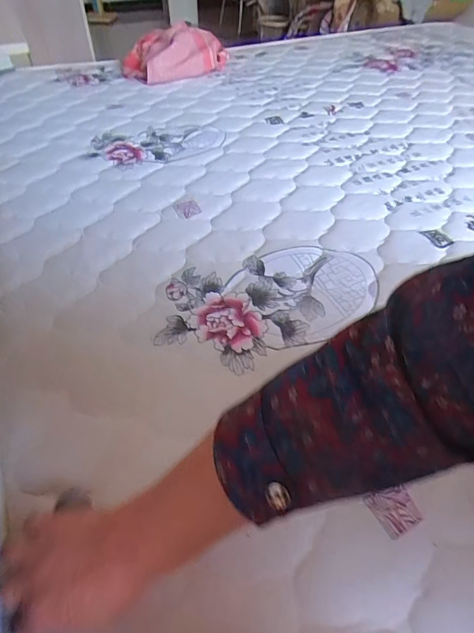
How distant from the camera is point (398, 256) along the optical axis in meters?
0.700

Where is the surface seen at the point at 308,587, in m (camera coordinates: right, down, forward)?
(0.065, 0.246, 0.364)

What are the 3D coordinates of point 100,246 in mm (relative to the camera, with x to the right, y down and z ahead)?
(-241, -123, 703)

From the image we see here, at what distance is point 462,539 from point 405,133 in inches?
41.09

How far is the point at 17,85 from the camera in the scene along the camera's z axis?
1.237 metres

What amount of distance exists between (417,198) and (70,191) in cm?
73.7

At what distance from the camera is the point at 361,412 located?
0.229m

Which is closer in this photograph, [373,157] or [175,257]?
[175,257]

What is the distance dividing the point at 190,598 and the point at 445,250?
65.3cm

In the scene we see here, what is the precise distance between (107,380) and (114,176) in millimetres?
548

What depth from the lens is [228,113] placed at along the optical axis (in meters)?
1.148

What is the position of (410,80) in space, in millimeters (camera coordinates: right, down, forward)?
(641, -871, 1476)

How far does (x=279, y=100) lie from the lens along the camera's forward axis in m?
1.207

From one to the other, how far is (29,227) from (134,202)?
20.1 cm

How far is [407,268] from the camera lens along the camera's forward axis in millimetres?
678

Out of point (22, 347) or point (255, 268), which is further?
point (255, 268)

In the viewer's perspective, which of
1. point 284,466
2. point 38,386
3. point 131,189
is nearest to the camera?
point 284,466

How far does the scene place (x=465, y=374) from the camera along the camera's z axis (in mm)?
194

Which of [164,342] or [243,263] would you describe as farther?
[243,263]

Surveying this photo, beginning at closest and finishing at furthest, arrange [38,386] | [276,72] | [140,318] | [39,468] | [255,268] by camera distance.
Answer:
[39,468] < [38,386] < [140,318] < [255,268] < [276,72]

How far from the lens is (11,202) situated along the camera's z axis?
2.565 feet

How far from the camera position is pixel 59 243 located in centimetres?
70.7

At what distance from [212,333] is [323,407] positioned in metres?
0.339
